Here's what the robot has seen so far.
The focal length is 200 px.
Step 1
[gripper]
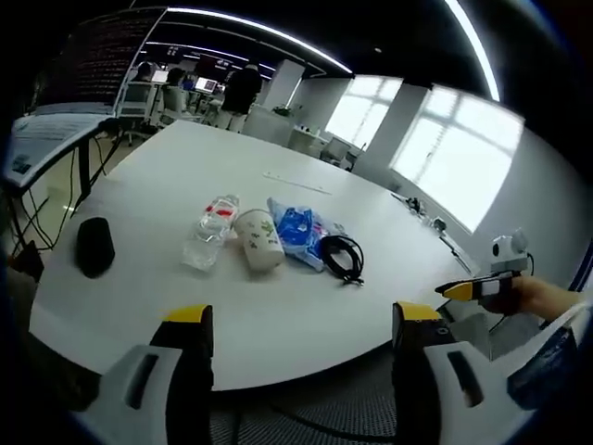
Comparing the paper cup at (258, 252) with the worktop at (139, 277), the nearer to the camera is the worktop.
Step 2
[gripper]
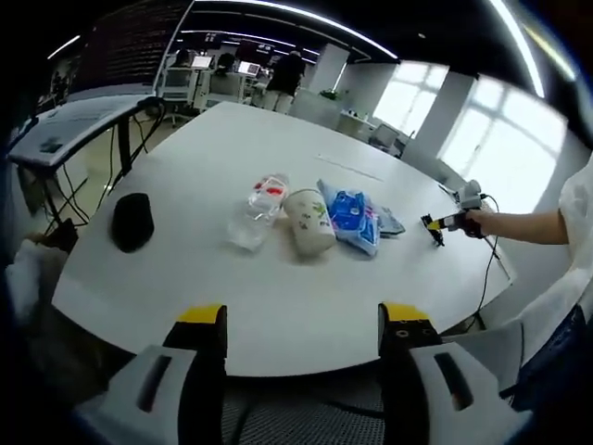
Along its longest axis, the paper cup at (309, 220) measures 3.9 in.
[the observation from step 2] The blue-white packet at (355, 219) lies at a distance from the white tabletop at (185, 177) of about 13.1 in.
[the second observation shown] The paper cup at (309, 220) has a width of 2.2 in.
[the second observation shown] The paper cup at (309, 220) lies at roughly 10.6 in from the camera.
